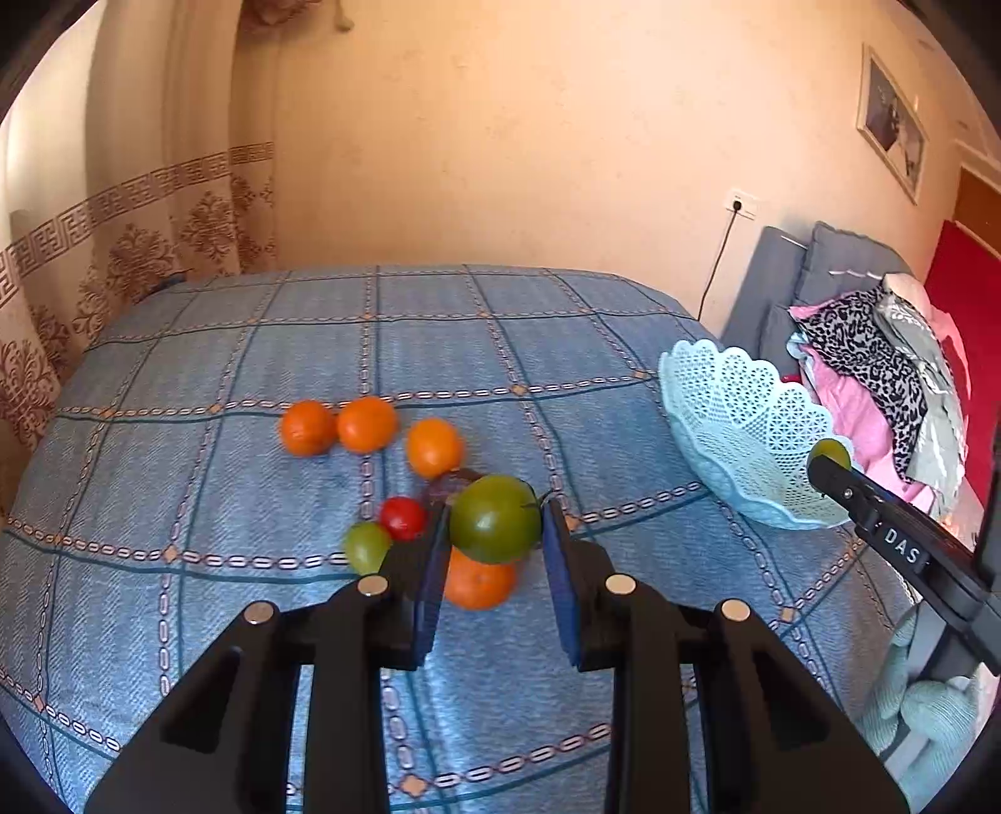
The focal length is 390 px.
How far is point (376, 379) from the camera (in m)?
0.30
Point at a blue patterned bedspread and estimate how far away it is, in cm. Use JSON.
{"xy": [543, 343], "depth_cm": 37.6}
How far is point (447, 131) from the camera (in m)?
0.81
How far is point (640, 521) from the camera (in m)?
0.24
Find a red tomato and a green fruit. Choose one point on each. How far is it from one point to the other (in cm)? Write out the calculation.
Red tomato: at (405, 518), depth ≈ 19.8 cm
Green fruit: at (495, 524), depth ≈ 10.9 cm
Gap across the image ≈ 5.4 cm
Depth gap = 19.8 - 10.9 = 8.9 cm
Total distance = sqrt(gap across the image^2 + depth gap^2) = sqrt(5.4^2 + 8.9^2) = 10.4 cm
